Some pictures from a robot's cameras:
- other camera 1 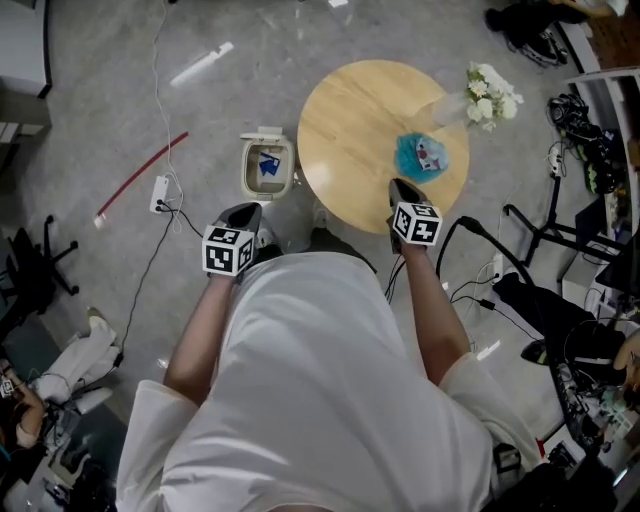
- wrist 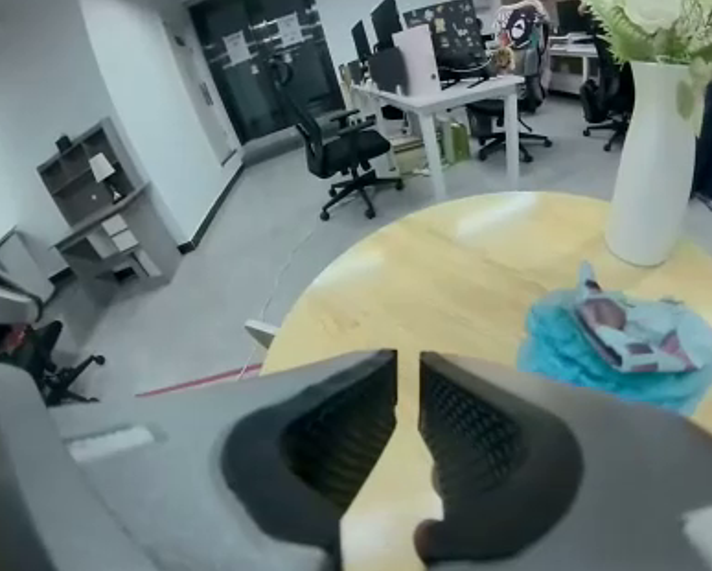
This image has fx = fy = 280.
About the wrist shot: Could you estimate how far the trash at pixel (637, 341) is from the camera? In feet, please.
0.4 ft
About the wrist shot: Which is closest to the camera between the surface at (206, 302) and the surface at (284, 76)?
the surface at (284, 76)
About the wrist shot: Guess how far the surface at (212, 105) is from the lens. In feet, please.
10.7 ft
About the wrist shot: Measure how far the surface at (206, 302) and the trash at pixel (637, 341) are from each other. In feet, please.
6.5 ft
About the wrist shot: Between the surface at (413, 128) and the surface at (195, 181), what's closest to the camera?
the surface at (413, 128)
